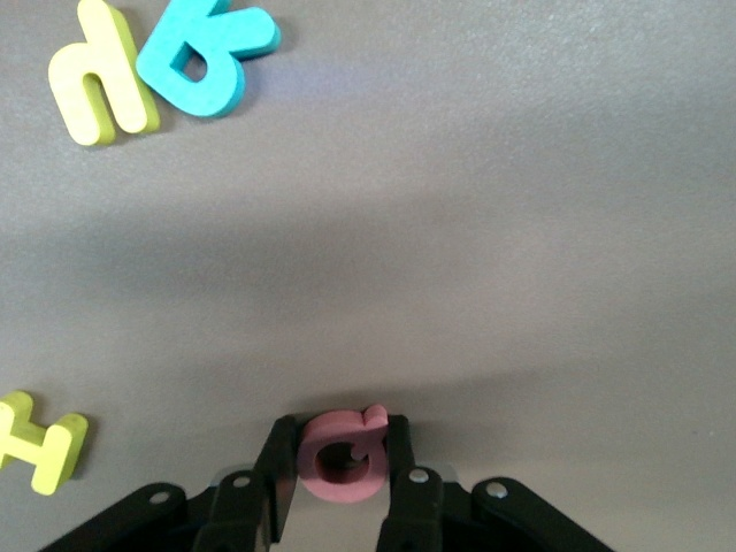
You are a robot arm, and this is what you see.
Query: What's the depth of pixel (275, 178) in this frame? Answer in metres.
Result: Around 0.133m.
Query: what is distance of pixel (714, 133) to the camera
Answer in metres.
Result: Around 0.124m.
Query: Can you tell me which is farther away, pixel (573, 112) or pixel (138, 324)?
Result: Pixel (138, 324).
Query: From where this photo was taken, how far away is pixel (261, 528)? Answer in metres.
Result: Around 0.096m.
Query: distance from camera to pixel (403, 61)? Answer in metres.
Result: Around 0.122m.
Query: Under 0.2m from the camera, pixel (406, 442)? Reply YES or NO.
Result: YES.
Query: Distance between pixel (138, 324) and pixel (261, 528) please
Answer in metres.
Result: Around 0.085m.
